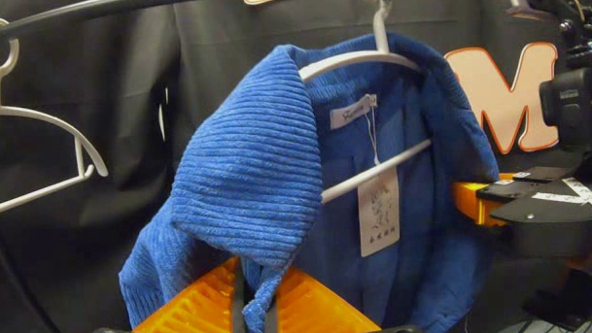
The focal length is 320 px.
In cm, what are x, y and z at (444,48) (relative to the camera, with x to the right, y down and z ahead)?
(37.3, -30.5, 64.2)

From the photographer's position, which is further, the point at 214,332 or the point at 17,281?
the point at 17,281

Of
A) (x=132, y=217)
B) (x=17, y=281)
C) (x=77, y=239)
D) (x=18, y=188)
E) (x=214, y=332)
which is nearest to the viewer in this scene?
(x=214, y=332)

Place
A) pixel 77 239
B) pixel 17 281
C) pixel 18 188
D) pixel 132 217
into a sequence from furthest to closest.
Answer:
pixel 132 217 > pixel 77 239 > pixel 18 188 > pixel 17 281

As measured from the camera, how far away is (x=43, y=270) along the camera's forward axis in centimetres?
46.5

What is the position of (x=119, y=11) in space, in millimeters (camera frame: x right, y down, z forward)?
(-135, -133, 182)

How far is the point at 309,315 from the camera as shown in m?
0.100

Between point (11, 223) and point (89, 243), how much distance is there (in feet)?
0.687

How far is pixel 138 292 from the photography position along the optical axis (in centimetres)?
15.3

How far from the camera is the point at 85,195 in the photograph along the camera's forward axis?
59.8 centimetres

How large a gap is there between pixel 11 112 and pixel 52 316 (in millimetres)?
588

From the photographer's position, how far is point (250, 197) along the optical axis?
11.3 centimetres

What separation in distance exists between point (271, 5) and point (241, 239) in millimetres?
837

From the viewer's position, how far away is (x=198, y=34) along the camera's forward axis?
2.724 feet

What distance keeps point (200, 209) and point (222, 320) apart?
48 mm

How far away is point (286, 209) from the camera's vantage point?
0.115 meters

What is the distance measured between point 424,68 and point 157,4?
0.229 m

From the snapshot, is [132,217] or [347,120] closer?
[347,120]

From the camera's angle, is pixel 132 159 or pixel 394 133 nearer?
pixel 394 133

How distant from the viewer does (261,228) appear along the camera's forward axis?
0.111 meters

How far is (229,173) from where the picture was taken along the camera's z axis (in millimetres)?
111

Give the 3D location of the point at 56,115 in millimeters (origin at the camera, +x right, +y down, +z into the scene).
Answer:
(-534, -111, 538)

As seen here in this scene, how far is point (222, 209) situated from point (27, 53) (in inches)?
27.42
